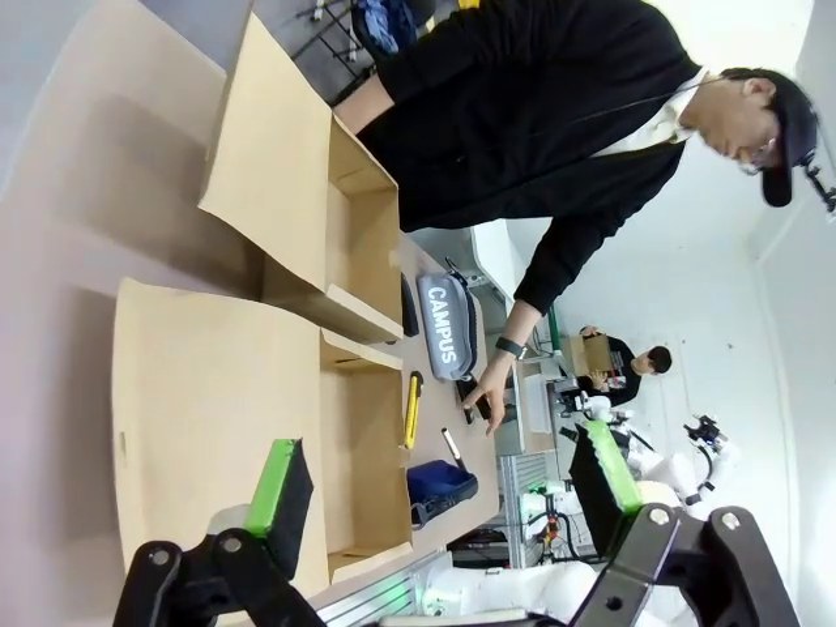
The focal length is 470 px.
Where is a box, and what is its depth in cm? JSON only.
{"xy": [291, 179], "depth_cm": 42.2}
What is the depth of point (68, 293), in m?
0.281
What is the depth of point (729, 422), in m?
2.616
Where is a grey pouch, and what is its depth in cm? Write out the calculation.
Location: (448, 312)
Endpoints: (442, 273), (459, 379)
Span in the image = sqrt((459 - 442)^2 + (379 - 273)^2) = 107 px
Real span ≈ 21.6 cm
Distance from the camera = focal length * real span / span in the image = 470 * 21.6 / 107 = 94.9 cm
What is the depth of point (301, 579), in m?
0.337
